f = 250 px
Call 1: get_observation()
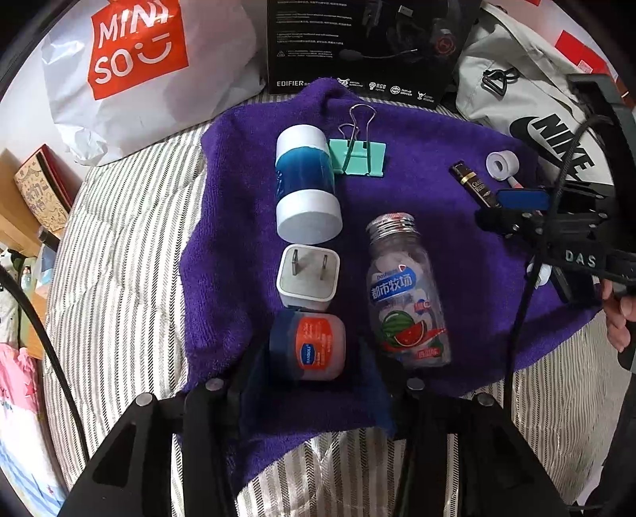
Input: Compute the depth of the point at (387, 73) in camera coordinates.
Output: 19.0 cm
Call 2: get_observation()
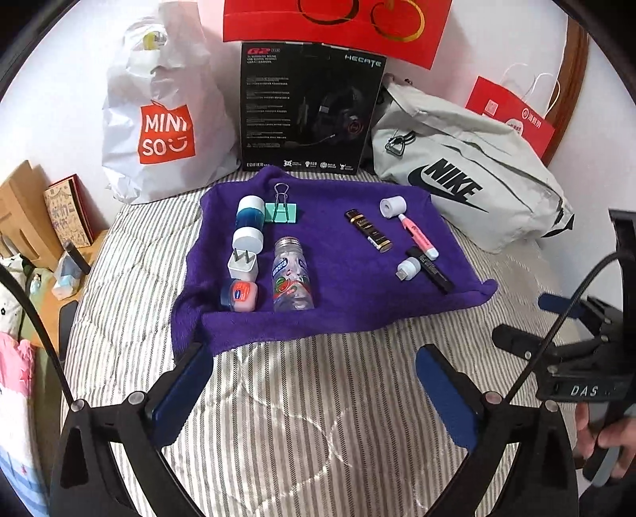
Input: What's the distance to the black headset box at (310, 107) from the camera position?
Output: 30.7 cm
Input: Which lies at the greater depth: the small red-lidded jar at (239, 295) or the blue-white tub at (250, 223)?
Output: The blue-white tub
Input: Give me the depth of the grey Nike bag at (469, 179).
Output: 30.5 cm
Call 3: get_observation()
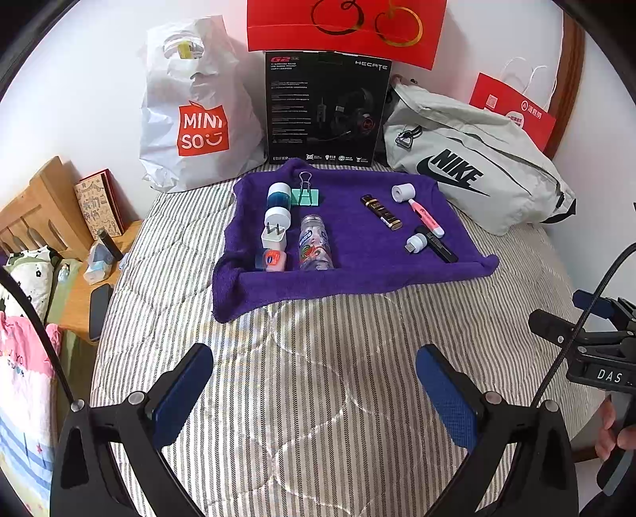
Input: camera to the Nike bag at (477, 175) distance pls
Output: 32.7 cm
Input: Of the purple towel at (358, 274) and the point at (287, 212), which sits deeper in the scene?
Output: The point at (287, 212)
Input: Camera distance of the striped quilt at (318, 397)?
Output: 22.0 cm
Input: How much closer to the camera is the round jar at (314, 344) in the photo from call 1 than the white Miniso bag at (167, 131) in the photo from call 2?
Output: 12.2 cm
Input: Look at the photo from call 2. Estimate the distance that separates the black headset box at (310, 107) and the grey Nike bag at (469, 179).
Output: 27.1 cm
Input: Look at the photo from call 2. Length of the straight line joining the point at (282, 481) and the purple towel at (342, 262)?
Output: 24.9 cm
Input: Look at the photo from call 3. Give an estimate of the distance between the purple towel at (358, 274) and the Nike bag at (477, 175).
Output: 29.5 cm
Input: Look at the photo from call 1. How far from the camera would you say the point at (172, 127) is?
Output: 17.0 cm
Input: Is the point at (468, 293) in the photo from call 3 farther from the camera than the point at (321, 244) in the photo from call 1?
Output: Yes
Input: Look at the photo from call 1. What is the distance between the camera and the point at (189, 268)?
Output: 10.6 cm
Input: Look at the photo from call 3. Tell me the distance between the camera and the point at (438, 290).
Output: 29.7 cm
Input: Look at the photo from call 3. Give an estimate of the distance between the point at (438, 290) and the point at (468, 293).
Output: 5.4 cm
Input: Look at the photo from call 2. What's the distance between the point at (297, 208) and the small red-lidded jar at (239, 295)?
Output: 16.7 cm
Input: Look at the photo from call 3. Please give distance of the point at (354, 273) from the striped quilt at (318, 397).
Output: 13.5 cm
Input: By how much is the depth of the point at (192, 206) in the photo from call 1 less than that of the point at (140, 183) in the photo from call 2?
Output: 12.6 cm
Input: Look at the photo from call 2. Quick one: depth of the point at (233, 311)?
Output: 22.9 cm
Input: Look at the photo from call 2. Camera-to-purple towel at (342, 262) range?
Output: 29.6 cm
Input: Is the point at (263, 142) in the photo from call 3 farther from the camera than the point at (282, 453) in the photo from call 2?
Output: Yes
